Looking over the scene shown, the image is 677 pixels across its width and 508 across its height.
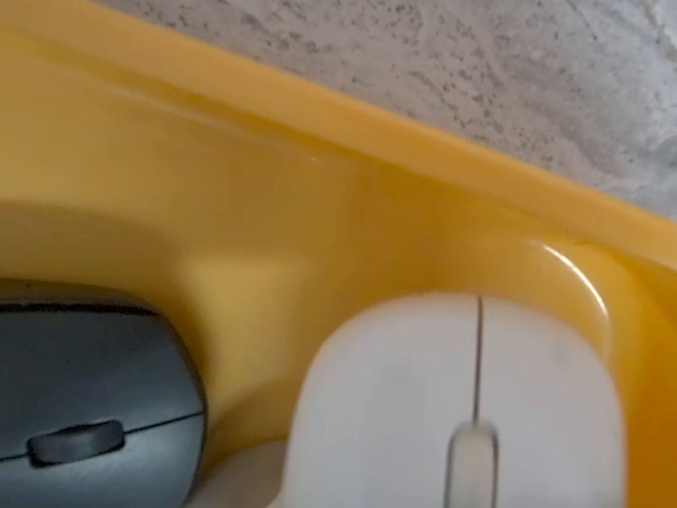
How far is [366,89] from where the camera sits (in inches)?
5.24

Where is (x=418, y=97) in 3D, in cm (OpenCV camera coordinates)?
(1.9, -3.4, 13.2)

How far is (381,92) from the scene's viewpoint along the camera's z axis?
13.3 centimetres

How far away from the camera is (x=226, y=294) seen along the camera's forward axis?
0.15 m

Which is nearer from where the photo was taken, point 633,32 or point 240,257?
point 633,32

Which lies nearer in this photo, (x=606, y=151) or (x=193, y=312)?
(x=606, y=151)

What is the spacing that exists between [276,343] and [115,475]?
42mm

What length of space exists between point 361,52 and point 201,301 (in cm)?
6.9

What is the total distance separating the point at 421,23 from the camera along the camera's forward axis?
5.01 inches

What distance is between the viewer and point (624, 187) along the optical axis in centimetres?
13.1

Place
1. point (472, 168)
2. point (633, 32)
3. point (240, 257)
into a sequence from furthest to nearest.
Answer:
point (240, 257) → point (633, 32) → point (472, 168)

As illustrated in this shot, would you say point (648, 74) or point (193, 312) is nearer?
point (648, 74)

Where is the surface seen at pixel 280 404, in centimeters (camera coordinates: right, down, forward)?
(-1.3, 3.6, 15.9)

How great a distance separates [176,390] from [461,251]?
0.232 feet

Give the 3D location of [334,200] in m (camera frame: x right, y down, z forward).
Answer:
(0.000, -0.012, 0.141)

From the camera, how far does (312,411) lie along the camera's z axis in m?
0.09

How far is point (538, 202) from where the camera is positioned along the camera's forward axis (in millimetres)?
72

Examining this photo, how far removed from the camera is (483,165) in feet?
0.23

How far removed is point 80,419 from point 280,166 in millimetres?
65

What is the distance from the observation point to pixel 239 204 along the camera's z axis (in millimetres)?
144

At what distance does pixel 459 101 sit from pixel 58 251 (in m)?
0.10

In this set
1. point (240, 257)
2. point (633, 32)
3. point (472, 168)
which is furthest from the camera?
point (240, 257)

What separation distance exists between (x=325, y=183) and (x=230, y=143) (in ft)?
0.08
